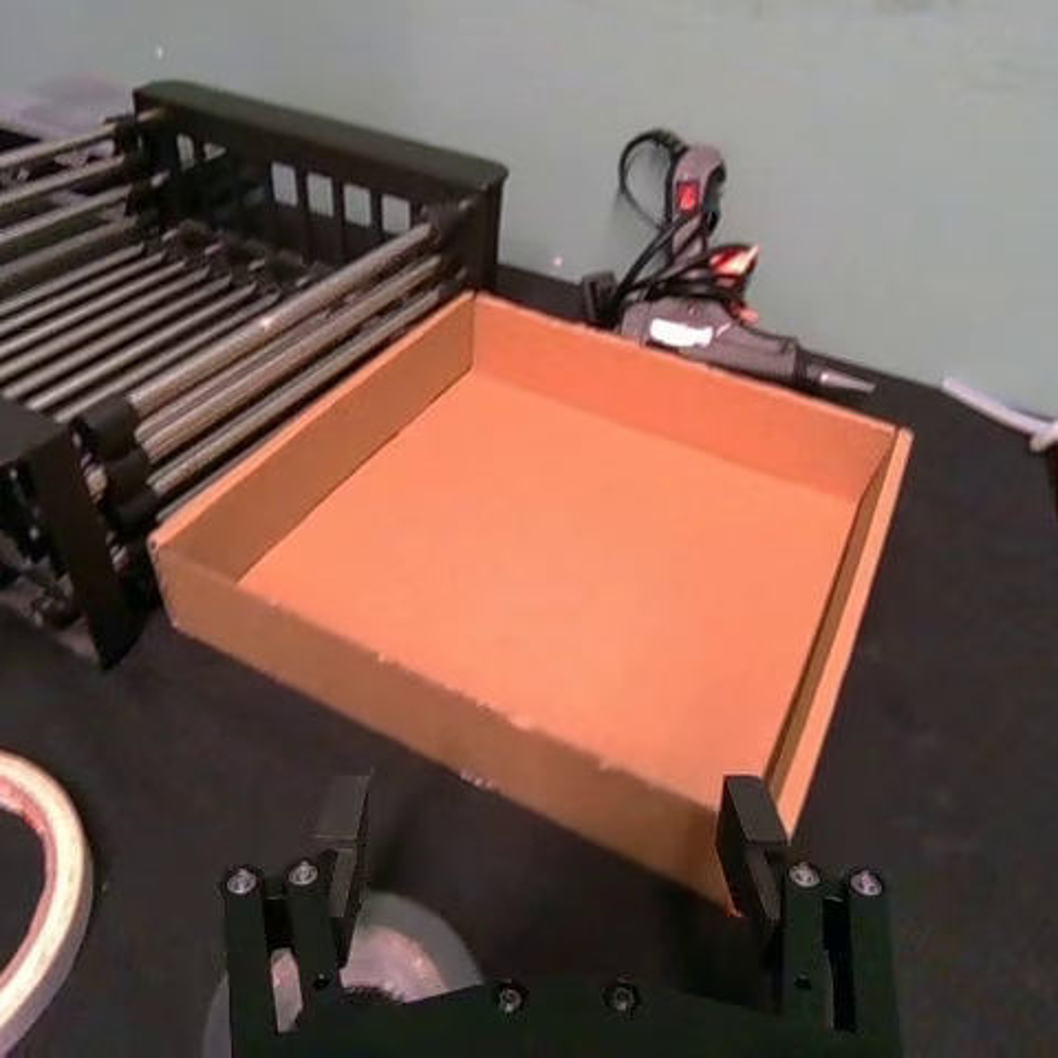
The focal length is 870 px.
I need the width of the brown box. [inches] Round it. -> About 8 inches, judging by the image.
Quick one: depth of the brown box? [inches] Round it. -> About 13 inches from the camera.
